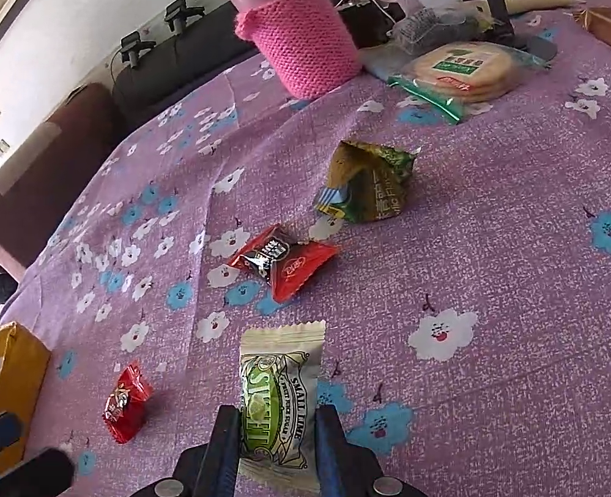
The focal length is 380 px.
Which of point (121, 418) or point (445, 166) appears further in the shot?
point (445, 166)

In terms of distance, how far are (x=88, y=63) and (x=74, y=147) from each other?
0.547m

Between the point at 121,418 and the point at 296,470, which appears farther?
the point at 121,418

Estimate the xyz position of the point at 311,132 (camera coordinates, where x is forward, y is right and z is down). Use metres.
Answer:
(0.271, 0.006, -0.087)

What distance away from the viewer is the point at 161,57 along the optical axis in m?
1.332

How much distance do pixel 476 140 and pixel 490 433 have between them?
0.154 metres

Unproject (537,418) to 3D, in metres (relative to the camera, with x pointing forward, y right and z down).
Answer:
(0.095, 0.077, 0.050)

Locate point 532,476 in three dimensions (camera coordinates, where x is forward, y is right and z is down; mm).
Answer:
(84, 72, 64)

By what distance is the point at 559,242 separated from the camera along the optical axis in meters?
0.131

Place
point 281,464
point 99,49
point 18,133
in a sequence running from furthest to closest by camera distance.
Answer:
point 18,133 → point 99,49 → point 281,464

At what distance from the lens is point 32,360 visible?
0.245 metres

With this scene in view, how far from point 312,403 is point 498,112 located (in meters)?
0.197

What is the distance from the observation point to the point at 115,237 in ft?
1.052

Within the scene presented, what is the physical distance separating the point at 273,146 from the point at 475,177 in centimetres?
15.0

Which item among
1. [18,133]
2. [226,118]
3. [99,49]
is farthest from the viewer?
[18,133]

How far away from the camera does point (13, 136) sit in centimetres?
184.4

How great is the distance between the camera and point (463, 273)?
5.73 inches

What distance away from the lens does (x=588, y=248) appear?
0.403ft

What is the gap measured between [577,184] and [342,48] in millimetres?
229

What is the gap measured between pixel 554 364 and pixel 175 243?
0.811 feet

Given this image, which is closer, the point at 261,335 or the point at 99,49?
the point at 261,335

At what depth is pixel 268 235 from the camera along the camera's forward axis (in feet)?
0.659

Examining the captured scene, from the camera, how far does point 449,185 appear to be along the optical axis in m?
0.181
